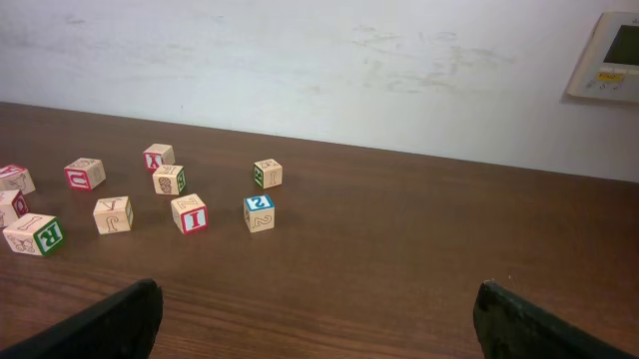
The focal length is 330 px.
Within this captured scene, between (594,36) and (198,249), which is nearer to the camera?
(198,249)

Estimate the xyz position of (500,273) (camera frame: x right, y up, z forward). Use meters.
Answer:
(0.206, -0.107, 0.360)

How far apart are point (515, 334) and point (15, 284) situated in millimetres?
392

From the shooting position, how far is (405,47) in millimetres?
541

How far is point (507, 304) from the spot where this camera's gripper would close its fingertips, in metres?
0.050

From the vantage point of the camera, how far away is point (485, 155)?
61.3 centimetres

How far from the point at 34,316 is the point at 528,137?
0.721 m

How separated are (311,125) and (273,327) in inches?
16.68

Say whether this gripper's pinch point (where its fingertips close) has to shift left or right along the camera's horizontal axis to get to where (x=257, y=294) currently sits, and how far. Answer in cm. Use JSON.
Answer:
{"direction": "left", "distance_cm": 5.6}

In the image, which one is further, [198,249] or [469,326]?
[198,249]

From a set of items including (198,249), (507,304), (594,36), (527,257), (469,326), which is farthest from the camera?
(594,36)

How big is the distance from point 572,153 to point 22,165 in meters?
0.907

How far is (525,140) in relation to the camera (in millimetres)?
588

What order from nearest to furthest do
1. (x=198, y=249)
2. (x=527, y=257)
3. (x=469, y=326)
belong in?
(x=469, y=326), (x=198, y=249), (x=527, y=257)

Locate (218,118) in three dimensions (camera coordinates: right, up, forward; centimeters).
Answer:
(-19.8, 12.1, 64.9)

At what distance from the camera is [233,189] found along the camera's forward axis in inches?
18.25

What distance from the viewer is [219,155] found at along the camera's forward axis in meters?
0.555

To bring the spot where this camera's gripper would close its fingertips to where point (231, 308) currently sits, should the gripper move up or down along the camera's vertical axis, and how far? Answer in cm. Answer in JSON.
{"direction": "down", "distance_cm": 8.2}

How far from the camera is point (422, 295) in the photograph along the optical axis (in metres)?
0.323

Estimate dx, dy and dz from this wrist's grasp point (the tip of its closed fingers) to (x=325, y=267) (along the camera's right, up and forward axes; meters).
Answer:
(0.010, -0.060, 0.250)

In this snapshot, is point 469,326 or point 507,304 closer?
point 507,304

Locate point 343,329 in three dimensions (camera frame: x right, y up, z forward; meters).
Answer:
(0.024, -0.132, 0.282)

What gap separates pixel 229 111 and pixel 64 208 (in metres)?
0.329

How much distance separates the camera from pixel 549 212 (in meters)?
0.483

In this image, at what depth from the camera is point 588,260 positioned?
0.393 meters

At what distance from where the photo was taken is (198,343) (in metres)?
0.259

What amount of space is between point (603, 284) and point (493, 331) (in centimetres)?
39.4
